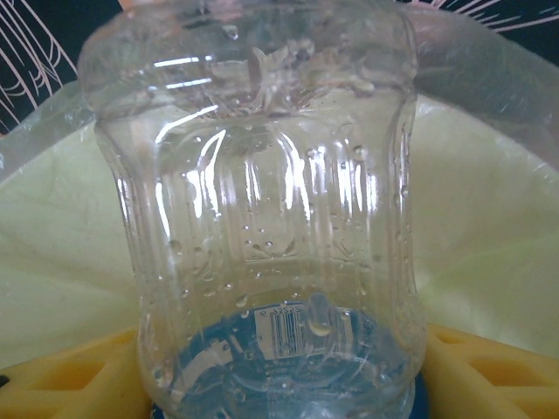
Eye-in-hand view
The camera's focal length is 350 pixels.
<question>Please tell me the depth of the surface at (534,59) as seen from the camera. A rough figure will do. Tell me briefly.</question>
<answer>25 centimetres or so.</answer>
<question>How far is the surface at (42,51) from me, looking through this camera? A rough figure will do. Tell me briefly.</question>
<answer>Roughly 34 centimetres.</answer>
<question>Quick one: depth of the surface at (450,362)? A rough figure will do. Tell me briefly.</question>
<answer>7 centimetres from the camera.</answer>
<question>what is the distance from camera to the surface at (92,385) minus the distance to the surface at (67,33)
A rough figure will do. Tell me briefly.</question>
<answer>Something like -25 centimetres.</answer>
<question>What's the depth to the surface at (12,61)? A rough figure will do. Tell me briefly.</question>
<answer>Its depth is about 36 centimetres.</answer>
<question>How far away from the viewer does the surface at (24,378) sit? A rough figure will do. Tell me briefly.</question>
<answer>The surface at (24,378) sits about 6 centimetres away.</answer>
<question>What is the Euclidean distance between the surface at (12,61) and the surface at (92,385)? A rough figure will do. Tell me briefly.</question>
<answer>43 centimetres</answer>
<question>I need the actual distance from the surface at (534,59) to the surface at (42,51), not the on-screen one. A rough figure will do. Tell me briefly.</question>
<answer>About 43 centimetres apart.</answer>
